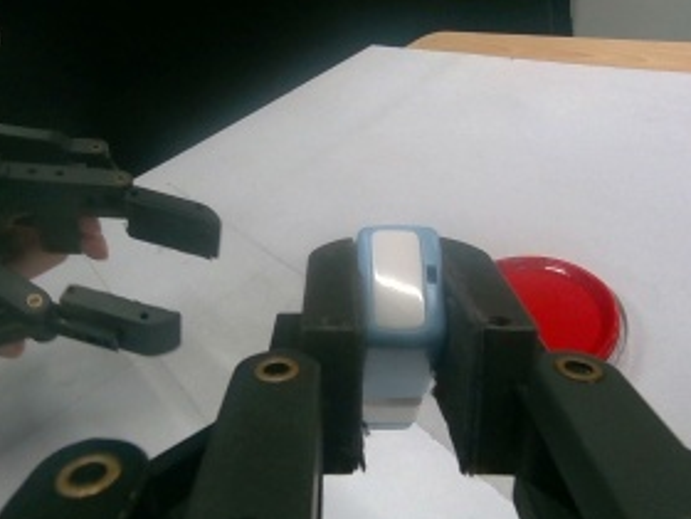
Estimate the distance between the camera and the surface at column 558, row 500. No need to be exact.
~67 millimeters.
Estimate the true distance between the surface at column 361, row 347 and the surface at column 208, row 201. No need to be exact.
~377 millimeters.
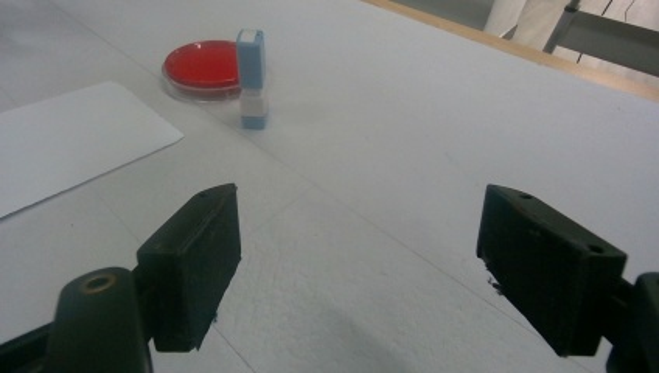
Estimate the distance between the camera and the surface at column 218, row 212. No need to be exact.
~81 millimeters.
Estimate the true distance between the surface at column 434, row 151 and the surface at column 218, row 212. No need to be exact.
~189 millimeters.
